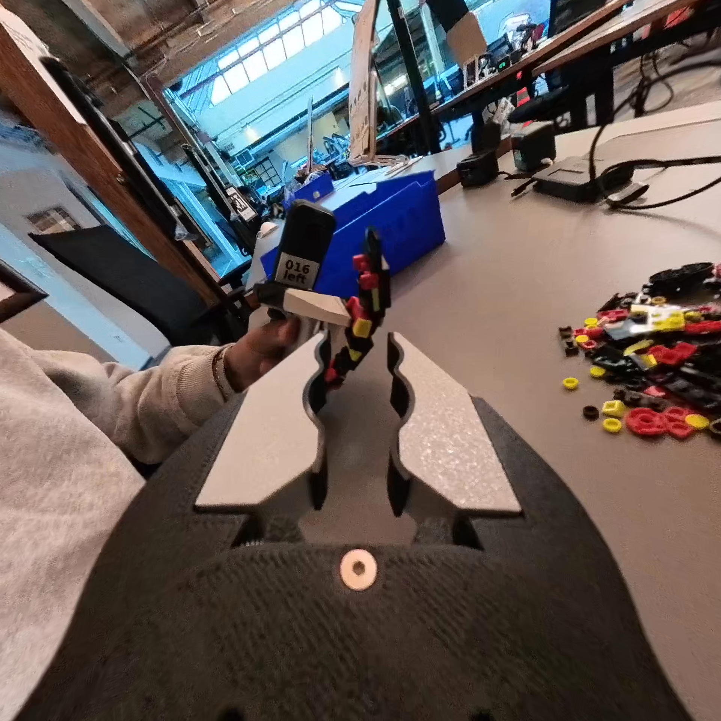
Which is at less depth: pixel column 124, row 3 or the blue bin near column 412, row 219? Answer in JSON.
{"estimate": "blue bin near column 412, row 219"}

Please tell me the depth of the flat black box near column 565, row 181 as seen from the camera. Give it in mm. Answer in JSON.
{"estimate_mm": 387}

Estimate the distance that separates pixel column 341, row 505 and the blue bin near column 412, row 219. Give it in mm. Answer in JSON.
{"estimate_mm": 394}

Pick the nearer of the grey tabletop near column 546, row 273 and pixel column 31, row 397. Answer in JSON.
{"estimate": "pixel column 31, row 397"}

